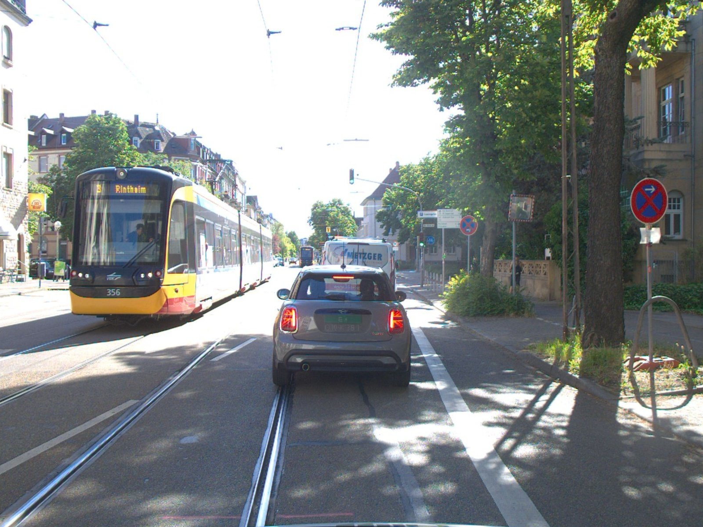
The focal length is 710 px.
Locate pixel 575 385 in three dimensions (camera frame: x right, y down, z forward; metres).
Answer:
(3.05, 1.58, 9.64)

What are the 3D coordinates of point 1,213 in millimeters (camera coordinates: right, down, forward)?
(-19556, -2653, 39702)

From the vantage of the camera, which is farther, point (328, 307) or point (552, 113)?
point (552, 113)

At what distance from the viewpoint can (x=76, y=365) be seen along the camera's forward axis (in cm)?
1041

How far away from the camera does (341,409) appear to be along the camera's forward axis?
7.94 metres

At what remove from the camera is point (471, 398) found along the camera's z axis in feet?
26.6

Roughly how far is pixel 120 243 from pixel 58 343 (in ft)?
10.4

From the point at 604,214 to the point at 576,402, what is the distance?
3905 millimetres

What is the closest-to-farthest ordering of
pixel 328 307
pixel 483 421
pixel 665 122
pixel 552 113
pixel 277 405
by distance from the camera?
pixel 483 421 < pixel 277 405 < pixel 328 307 < pixel 552 113 < pixel 665 122

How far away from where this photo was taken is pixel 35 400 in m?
7.78

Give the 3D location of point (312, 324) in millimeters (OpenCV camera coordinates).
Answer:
(-455, 683, 8314)

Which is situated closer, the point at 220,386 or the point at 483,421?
the point at 483,421

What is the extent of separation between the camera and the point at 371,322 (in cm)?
839

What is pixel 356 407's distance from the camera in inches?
298

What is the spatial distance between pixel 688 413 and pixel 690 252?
21713mm

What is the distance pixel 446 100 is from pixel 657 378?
11.2 meters

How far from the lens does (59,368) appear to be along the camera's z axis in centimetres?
1005

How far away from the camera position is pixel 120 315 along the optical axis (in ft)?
51.6

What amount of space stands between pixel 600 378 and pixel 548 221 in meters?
14.0

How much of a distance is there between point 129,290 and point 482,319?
9.31 m

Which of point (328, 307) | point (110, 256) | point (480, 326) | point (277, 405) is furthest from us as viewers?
point (480, 326)

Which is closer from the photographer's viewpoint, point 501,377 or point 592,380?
point 592,380

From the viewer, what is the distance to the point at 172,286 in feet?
51.0
